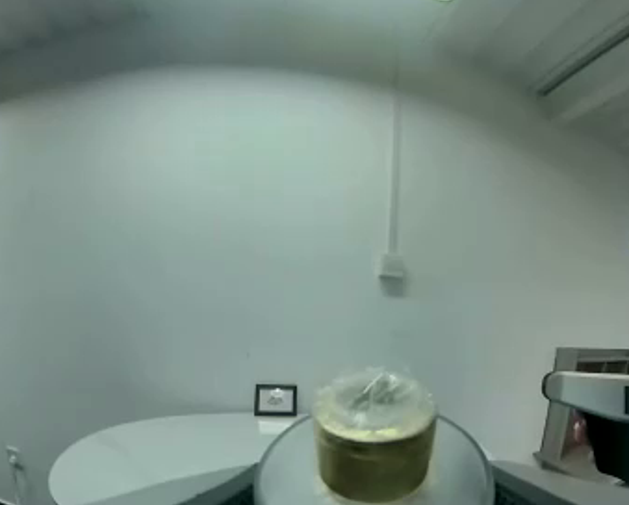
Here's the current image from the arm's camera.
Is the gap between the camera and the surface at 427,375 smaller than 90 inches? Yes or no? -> Yes.
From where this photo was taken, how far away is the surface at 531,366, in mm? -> 1078 millimetres.
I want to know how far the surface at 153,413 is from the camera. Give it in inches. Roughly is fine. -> 36 inches.
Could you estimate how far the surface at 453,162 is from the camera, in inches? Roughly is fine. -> 50 inches.
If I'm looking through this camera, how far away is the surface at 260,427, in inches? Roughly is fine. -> 31 inches.
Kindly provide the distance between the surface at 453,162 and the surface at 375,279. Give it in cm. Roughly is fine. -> 71 centimetres.
